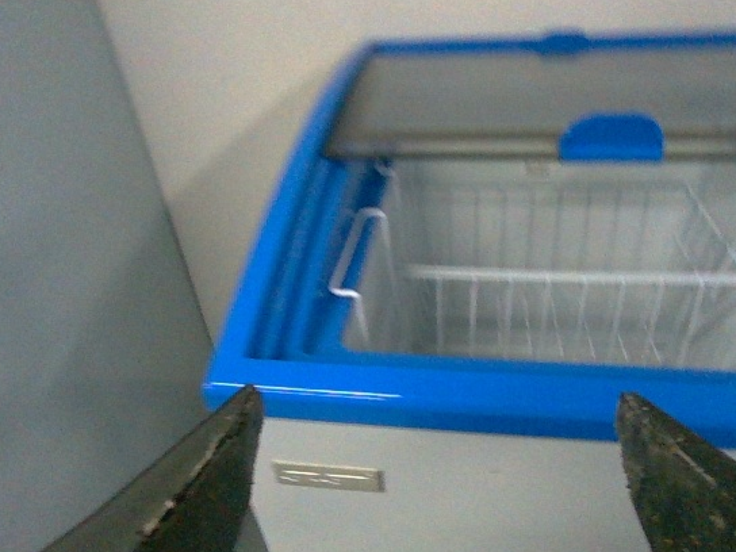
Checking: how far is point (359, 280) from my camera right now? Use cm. 43 cm
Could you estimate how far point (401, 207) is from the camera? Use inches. 24 in
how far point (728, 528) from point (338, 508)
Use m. 0.31 m
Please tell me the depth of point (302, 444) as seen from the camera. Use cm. 32 cm
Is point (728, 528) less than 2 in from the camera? no
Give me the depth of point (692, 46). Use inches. 24 in
